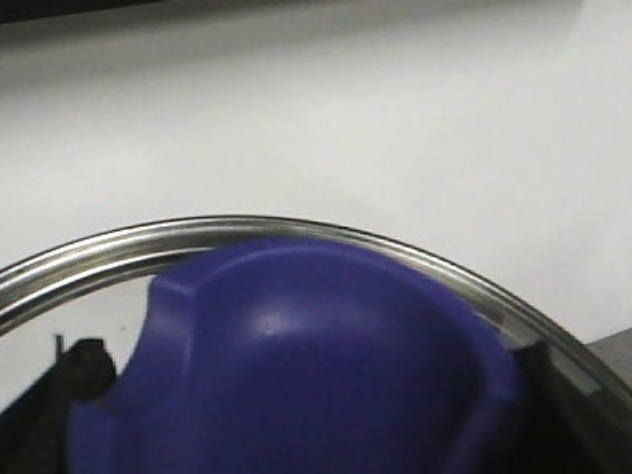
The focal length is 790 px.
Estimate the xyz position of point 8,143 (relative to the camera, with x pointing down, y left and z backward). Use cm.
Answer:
(-4.1, 13.4, -34.3)

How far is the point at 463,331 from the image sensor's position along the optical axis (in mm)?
114

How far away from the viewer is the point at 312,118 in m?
0.401

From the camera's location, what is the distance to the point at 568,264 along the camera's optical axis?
534 millimetres

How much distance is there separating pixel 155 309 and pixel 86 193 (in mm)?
273

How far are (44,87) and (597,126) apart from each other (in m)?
0.325

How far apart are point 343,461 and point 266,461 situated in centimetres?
1.0

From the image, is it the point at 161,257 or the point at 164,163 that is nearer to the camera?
the point at 161,257

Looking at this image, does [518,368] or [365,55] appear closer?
[518,368]

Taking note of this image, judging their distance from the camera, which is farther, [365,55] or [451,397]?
[365,55]

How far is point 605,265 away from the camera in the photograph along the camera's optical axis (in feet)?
1.806

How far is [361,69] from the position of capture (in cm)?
40.0

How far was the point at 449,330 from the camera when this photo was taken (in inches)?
4.52

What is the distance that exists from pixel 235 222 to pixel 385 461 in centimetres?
9.4

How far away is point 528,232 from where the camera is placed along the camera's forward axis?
504 millimetres

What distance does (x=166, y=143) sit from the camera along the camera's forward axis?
0.375 m

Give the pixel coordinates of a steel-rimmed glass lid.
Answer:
[2,290]

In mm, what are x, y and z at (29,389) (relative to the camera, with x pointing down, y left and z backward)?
(18, 34, -95)
